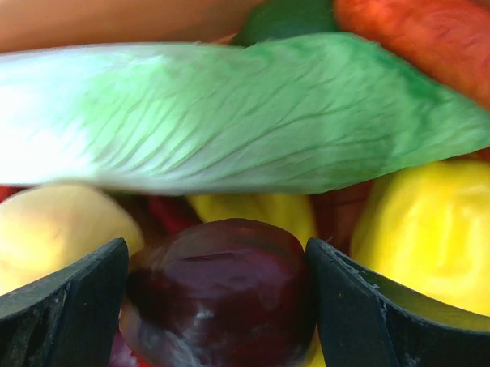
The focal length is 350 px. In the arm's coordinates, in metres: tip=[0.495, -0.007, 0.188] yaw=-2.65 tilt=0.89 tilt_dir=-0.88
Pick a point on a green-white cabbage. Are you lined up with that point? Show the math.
Green-white cabbage: at (207, 113)
Spot straight below the gripper: (216, 245)
Offset right in the picture ~ -0.006 m
Offset up in the picture ~ 0.057 m
Picture right, in the arm's axes = (cos(yaw), sin(yaw)) = (cos(-2.65), sin(-2.65)) = (-0.882, -0.472)
Picture up, in the arm's axes = (-sin(yaw), cos(yaw)) = (0.472, -0.882)
Move = offset right * picture right + offset up * picture up = -0.006 * (-0.882, -0.472) + 0.057 * (0.472, -0.882) = (0.032, -0.047) m
Goal = tip + move = (0.495, -0.007) + (0.032, -0.047) = (0.527, -0.054) m
Length of the move = sqrt(0.032**2 + (-0.047)**2) = 0.057 m
Lined up (within 0.02 m)? 0.057 >= 0.02, so no
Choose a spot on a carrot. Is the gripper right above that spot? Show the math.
Carrot: at (466, 57)
Spot straight below the gripper: (216, 245)
Offset right in the picture ~ 0.096 m
Offset up in the picture ~ 0.075 m
Picture right, in the arm's axes = (cos(yaw), sin(yaw)) = (cos(-2.65), sin(-2.65)) = (-0.882, -0.472)
Picture up, in the arm's axes = (-sin(yaw), cos(yaw)) = (0.472, -0.882)
Move = offset right * picture right + offset up * picture up = 0.096 * (-0.882, -0.472) + 0.075 * (0.472, -0.882) = (-0.049, -0.111) m
Goal = tip + move = (0.495, -0.007) + (-0.049, -0.111) = (0.446, -0.118) m
Length of the move = sqrt((-0.049)**2 + (-0.111)**2) = 0.121 m
Lined up (within 0.02 m)? 0.121 >= 0.02, so no
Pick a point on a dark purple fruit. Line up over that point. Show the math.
Dark purple fruit: at (223, 299)
Spot straight below the gripper: (216, 245)
Offset right in the picture ~ 0.012 m
Offset up in the picture ~ -0.012 m
Picture right, in the arm's axes = (cos(yaw), sin(yaw)) = (cos(-2.65), sin(-2.65)) = (-0.882, -0.472)
Picture up, in the arm's axes = (-sin(yaw), cos(yaw)) = (0.472, -0.882)
Move = offset right * picture right + offset up * picture up = 0.012 * (-0.882, -0.472) + (-0.012) * (0.472, -0.882) = (-0.016, 0.005) m
Goal = tip + move = (0.495, -0.007) + (-0.016, 0.005) = (0.479, -0.002) m
Length of the move = sqrt((-0.016)**2 + 0.005**2) = 0.017 m
Lined up already (within 0.02 m)? 0.017 < 0.02, so yes
